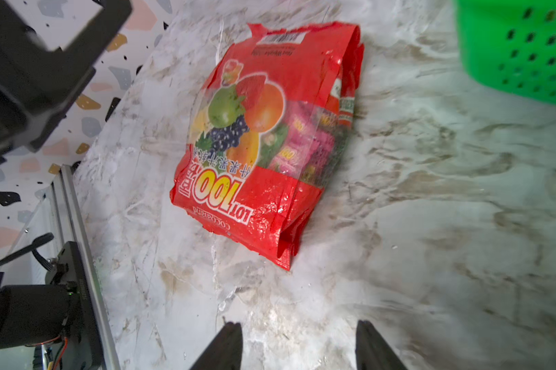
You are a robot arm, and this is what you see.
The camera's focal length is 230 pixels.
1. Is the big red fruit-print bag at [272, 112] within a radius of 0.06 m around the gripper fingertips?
no
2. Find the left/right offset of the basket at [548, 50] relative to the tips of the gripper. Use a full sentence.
Relative to the jaws, the side-to-side position of the basket is 0.113 m to the right.
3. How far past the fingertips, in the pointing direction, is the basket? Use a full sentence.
Along the gripper's pointing direction, the basket lies ahead of the fingertips by 0.061 m.
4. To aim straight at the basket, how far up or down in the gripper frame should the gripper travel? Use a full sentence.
The vertical component of the basket's offset from the gripper axis, in the wrist image, is 0.099 m up.
